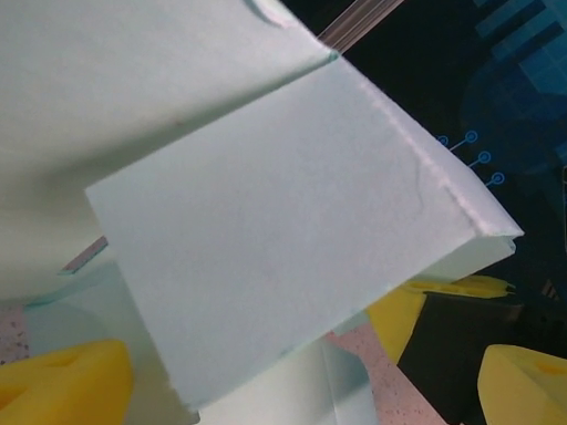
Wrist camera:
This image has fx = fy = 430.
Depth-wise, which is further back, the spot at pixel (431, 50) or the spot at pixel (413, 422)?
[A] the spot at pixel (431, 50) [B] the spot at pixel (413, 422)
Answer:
[A] the spot at pixel (431, 50)
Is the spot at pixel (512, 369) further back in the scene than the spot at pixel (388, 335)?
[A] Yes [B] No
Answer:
[B] No
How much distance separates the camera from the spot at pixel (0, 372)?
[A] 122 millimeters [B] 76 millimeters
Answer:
[B] 76 millimeters
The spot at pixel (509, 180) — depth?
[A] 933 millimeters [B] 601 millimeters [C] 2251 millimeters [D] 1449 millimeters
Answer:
[B] 601 millimeters
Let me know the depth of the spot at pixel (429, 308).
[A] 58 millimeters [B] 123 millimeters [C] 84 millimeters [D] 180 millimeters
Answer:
[D] 180 millimeters
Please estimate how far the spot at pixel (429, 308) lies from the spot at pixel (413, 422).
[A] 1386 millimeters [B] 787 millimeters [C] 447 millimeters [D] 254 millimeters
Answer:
[D] 254 millimeters
